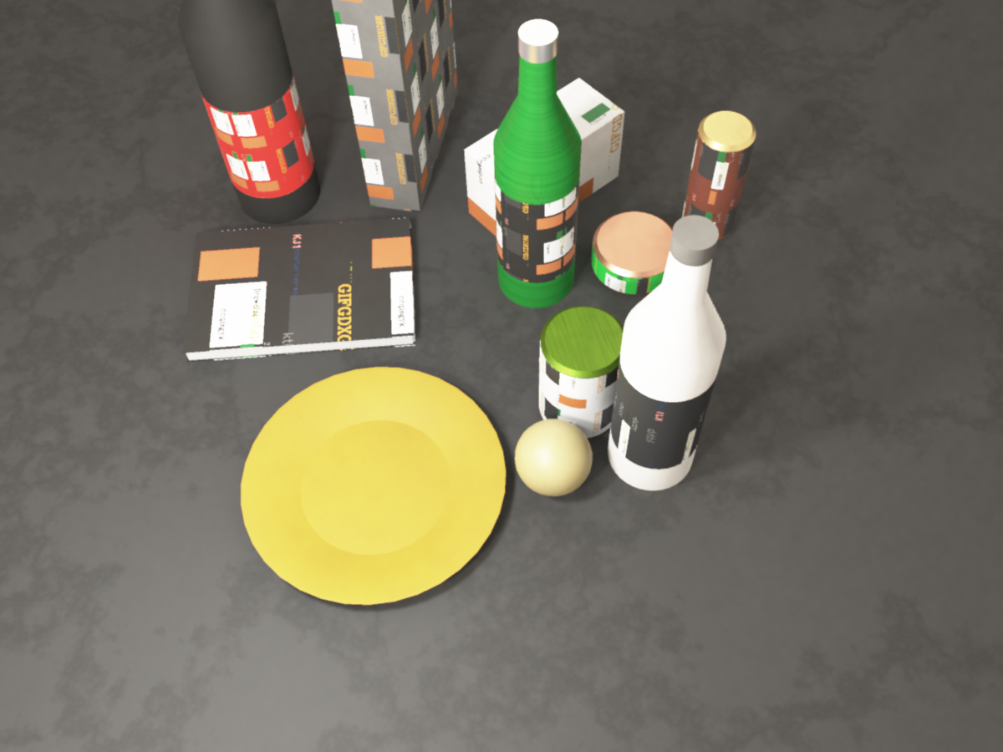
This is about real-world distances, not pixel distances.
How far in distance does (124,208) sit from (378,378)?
14.58 inches

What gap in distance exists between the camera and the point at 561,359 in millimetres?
852

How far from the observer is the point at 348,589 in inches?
33.38

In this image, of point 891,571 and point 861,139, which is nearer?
point 891,571

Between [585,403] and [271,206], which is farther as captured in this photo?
[271,206]

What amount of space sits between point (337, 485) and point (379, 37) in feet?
1.30

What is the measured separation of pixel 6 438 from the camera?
951 millimetres

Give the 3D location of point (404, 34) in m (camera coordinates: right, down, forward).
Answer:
(-0.086, -0.306, 0.922)

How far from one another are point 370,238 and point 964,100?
0.69 m

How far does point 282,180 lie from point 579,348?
0.38 m

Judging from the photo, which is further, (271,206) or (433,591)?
(271,206)

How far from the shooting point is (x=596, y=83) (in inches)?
46.87

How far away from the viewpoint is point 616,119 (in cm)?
103.1

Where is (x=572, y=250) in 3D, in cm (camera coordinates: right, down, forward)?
(6.8, -11.9, 97.7)

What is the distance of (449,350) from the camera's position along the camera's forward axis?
0.99m

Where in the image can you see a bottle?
(668, 365)

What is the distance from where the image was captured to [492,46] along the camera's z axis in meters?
1.23

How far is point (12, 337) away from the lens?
1.01 meters
